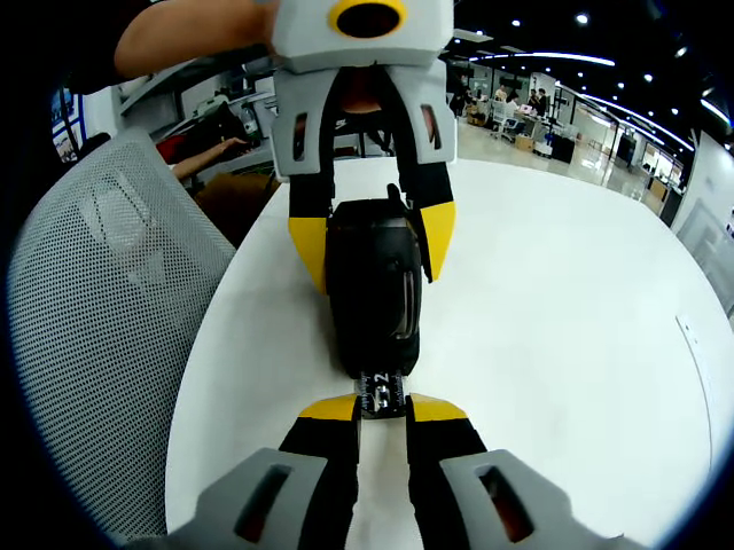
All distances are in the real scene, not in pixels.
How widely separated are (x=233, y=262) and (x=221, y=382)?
134 millimetres

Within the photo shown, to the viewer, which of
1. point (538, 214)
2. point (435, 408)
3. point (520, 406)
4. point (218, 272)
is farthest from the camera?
point (538, 214)

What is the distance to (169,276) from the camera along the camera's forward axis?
6.58 inches

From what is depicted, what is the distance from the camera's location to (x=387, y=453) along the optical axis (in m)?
0.11

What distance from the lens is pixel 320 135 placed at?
10.5 centimetres

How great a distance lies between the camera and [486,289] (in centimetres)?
19.0

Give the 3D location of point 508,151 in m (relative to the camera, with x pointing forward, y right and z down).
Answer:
(3.110, 2.156, -2.132)

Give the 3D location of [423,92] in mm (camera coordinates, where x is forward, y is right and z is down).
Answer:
(96, 25, -99)

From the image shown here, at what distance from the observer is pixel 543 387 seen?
126 mm

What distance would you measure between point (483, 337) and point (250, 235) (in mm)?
266

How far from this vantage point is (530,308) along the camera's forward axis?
0.567 ft

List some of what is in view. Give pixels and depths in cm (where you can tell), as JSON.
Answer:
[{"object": "grey mesh chair", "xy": [103, 299]}, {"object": "case", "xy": [373, 287], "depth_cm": 10.8}]

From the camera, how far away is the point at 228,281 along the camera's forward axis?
0.21 meters

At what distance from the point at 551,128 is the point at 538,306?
4.93 metres

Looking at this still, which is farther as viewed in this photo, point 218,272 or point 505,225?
point 505,225

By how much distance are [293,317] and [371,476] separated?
0.405 ft

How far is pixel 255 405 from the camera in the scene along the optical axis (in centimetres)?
12.7

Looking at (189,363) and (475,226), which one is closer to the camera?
(189,363)
